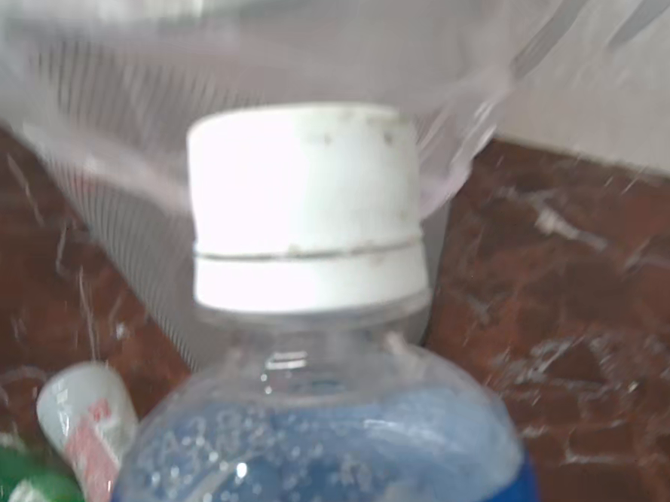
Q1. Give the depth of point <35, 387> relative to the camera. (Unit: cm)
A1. About 40.4 centimeters.

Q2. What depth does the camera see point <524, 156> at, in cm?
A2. About 53.7 centimeters.

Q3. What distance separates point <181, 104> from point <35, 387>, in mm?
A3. About 338 millimeters.

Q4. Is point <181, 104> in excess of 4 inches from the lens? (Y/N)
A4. Y.

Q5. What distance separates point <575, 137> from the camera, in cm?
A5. About 54.8 centimeters.

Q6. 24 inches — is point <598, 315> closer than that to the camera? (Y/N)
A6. Y.

